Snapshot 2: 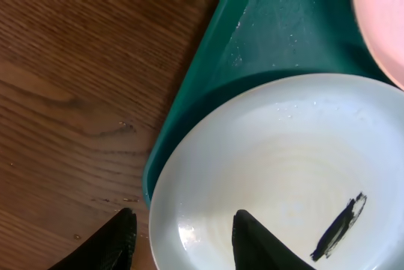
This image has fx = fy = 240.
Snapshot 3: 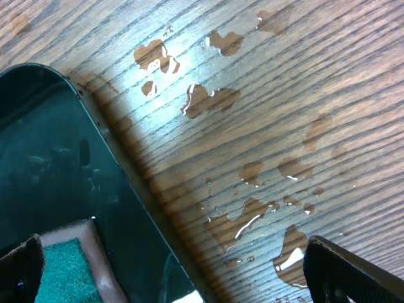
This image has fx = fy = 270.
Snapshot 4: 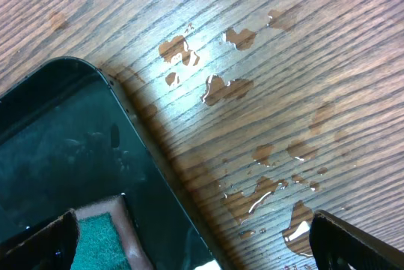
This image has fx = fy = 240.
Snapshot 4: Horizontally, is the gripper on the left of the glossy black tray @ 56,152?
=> no
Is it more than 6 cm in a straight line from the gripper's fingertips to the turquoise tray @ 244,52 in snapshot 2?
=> yes
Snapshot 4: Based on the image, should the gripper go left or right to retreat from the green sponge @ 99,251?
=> right
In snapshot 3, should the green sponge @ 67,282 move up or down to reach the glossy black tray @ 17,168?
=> up
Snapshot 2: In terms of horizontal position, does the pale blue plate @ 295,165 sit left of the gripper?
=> no
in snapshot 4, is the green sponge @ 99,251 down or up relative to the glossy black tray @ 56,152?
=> down
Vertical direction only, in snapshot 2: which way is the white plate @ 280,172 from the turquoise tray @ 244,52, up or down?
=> down
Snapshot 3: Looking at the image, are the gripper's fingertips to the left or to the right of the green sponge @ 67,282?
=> right
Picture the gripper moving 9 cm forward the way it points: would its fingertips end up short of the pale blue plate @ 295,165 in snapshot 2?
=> no
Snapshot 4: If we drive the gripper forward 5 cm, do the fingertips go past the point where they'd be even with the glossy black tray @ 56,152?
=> no
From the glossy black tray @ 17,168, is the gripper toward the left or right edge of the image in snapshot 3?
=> right
